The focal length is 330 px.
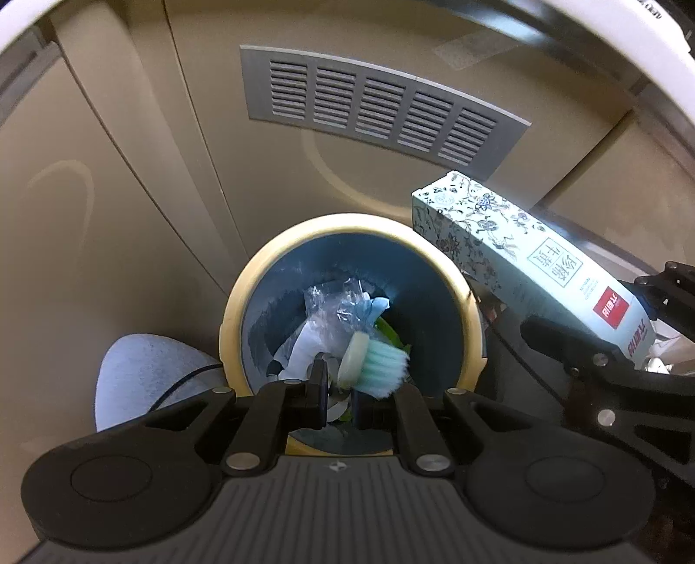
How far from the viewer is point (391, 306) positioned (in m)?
0.535

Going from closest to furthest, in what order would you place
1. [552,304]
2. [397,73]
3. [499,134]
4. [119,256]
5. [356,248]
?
1. [552,304]
2. [397,73]
3. [499,134]
4. [119,256]
5. [356,248]

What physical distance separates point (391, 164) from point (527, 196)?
0.140 meters

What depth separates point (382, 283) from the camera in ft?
1.652

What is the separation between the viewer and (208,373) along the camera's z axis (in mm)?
281

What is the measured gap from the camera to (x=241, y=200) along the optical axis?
1.394 ft

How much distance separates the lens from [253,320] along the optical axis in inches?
14.76

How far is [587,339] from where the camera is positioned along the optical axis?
108 mm

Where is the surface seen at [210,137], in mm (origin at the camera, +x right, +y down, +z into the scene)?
(-144, -166, 303)

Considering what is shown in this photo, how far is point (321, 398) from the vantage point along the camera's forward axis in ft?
0.336

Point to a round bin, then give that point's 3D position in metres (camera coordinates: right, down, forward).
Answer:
(243, 295), at (-0.104, 0.005, 0.330)

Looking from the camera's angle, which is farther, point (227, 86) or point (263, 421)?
point (227, 86)

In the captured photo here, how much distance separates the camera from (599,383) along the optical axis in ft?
0.297

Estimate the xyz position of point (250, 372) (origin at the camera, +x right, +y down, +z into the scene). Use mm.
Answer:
(-103, 92, 346)

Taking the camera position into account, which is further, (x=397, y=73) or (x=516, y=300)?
(x=397, y=73)

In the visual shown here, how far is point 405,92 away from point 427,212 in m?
0.110

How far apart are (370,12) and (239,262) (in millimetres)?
572

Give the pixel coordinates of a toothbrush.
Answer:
[375,364]

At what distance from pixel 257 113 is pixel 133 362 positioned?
257 millimetres

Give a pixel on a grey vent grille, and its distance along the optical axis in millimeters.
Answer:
[378,108], 230 millimeters
